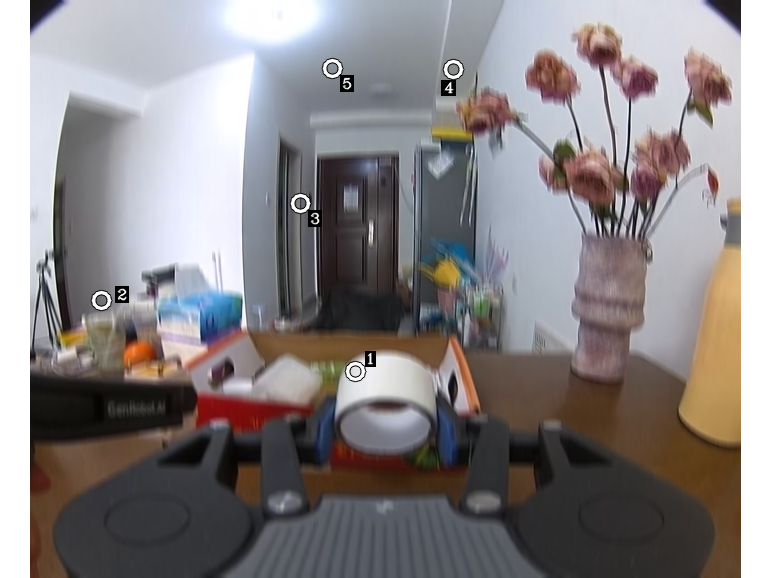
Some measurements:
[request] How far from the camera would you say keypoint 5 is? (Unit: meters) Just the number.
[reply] 2.88
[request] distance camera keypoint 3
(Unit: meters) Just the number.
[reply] 4.08
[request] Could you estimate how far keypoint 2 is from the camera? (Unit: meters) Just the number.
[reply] 2.80
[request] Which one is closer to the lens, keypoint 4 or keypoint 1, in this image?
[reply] keypoint 1
